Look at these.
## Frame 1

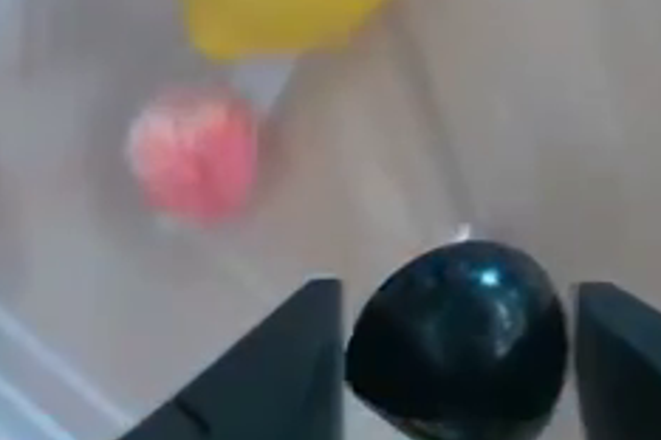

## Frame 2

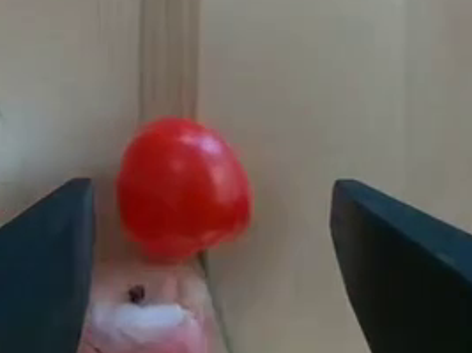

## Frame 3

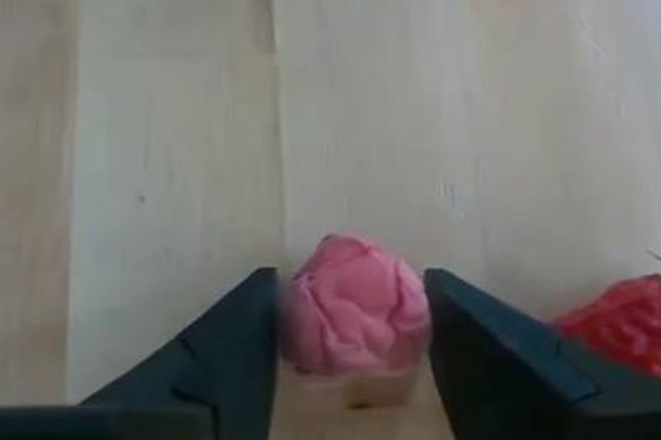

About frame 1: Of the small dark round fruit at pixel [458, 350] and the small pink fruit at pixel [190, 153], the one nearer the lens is the small dark round fruit.
